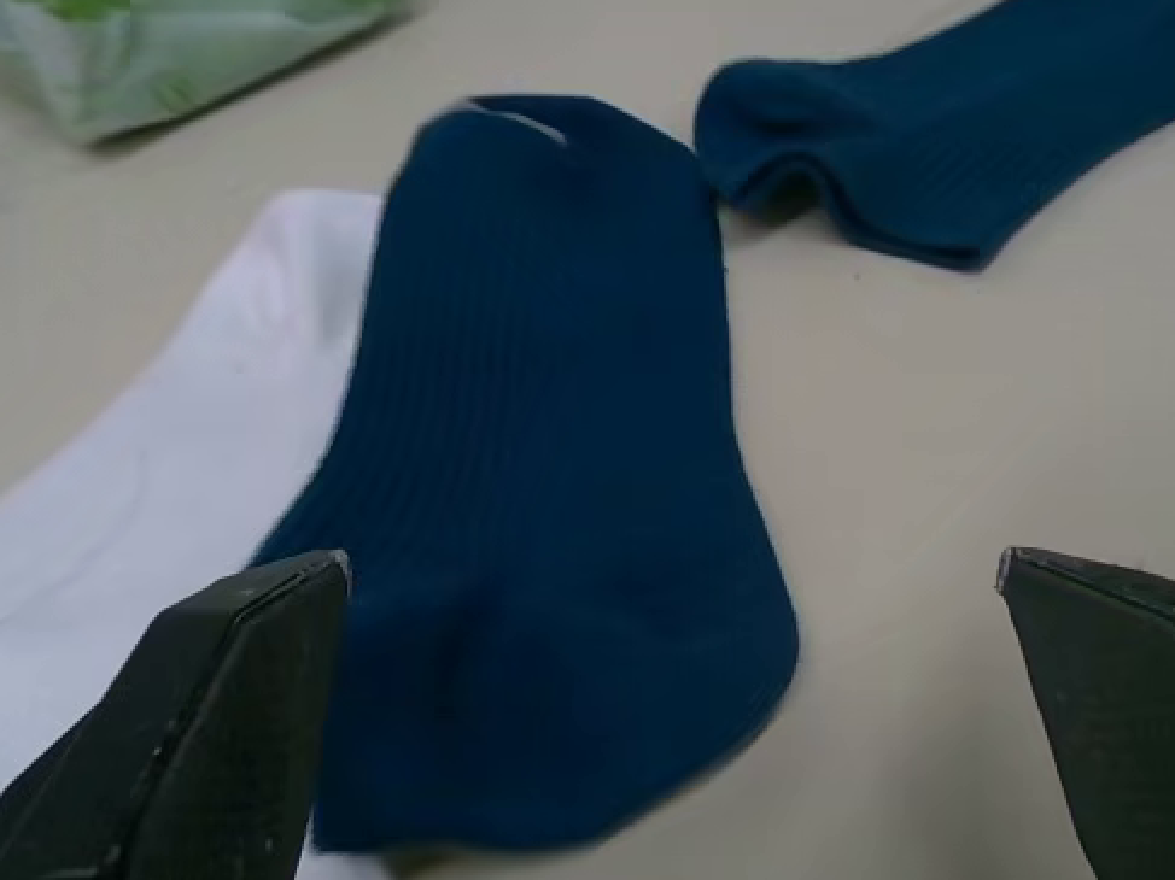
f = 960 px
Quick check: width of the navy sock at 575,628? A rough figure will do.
0.08 metres
